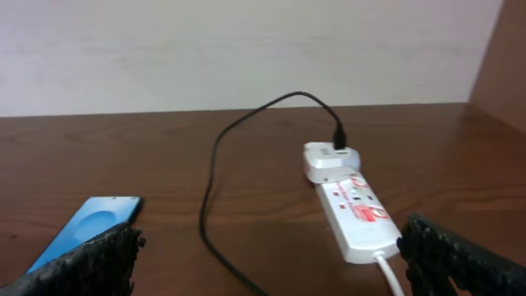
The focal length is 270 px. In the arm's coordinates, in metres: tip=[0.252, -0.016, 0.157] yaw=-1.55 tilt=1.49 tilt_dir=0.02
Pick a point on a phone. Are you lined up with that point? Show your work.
Phone: at (90, 222)
Spot straight below the gripper: below the picture
Offset right in the picture ≈ -0.206 m
Offset up in the picture ≈ 0.168 m
Picture right, in the arm's axes = (cos(yaw), sin(yaw)) = (cos(-1.55), sin(-1.55)) = (0.021, -1.000)
Picture up, in the arm's axes = (-sin(yaw), cos(yaw)) = (1.000, 0.021)
Move = offset right × picture right + offset up × picture up = -0.206 × (0.021, -1.000) + 0.168 × (1.000, 0.021) = (0.164, 0.210) m
Target = tip + move = (0.252, -0.016) + (0.164, 0.210) = (0.416, 0.194) m
Length of the move = √(0.164² + 0.210²) = 0.266 m
Lined up (within 0.02 m)? 0.266 ≥ 0.02, so no
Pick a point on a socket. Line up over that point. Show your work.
Socket: at (357, 215)
Spot straight below the gripper: below the picture
Offset right in the picture ≈ 0.108 m
Offset up in the picture ≈ 0.156 m
Picture right, in the arm's axes = (cos(yaw), sin(yaw)) = (cos(-1.55), sin(-1.55)) = (0.021, -1.000)
Picture up, in the arm's axes = (-sin(yaw), cos(yaw)) = (1.000, 0.021)
Move = offset right × picture right + offset up × picture up = 0.108 × (0.021, -1.000) + 0.156 × (1.000, 0.021) = (0.158, -0.105) m
Target = tip + move = (0.252, -0.016) + (0.158, -0.105) = (0.410, -0.121) m
Length of the move = √(0.158² + (-0.105)²) = 0.190 m
Lined up to begin with (within 0.02 m)? 0.190 ≥ 0.02, so no
